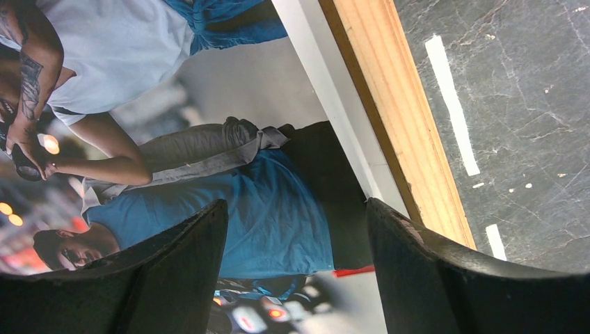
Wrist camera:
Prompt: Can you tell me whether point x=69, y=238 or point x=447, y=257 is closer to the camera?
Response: point x=447, y=257

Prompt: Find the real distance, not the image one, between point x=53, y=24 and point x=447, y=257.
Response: 17.9 cm

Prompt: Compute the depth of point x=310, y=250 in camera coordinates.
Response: 16.8 cm

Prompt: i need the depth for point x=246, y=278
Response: 18.3 cm

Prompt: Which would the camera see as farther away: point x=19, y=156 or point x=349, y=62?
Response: point x=19, y=156

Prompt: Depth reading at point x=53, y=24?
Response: 13.2 cm

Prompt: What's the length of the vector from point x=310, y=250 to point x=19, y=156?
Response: 16.9 cm

